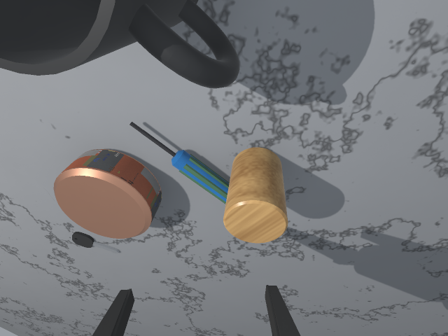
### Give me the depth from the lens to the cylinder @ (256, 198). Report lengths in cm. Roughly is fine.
14 centimeters

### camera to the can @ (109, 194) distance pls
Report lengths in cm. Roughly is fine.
19 centimeters

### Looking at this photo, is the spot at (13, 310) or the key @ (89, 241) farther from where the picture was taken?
The spot at (13, 310)

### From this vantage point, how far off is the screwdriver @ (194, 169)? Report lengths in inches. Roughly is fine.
7 inches

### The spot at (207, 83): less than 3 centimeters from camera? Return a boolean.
False

